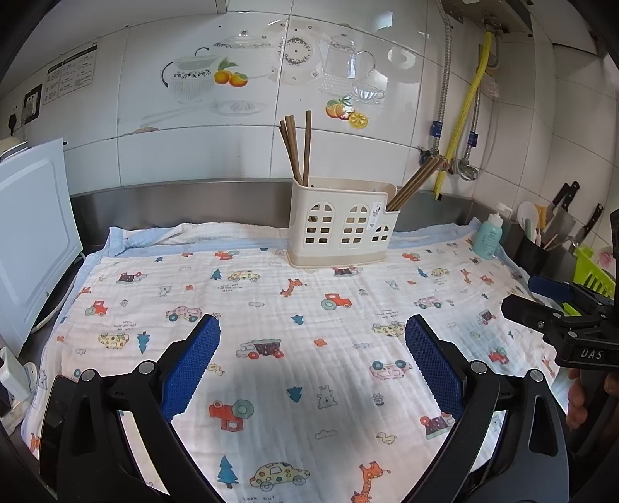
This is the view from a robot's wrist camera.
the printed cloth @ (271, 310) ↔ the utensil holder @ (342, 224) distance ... 6.9 inches
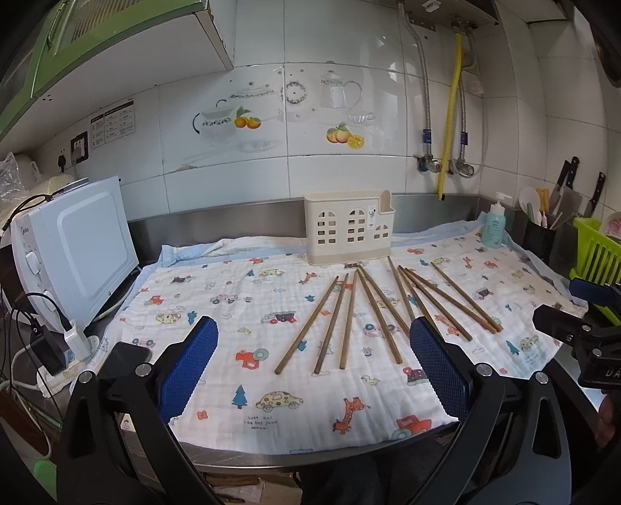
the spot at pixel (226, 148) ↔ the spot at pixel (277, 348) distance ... 18.5 inches
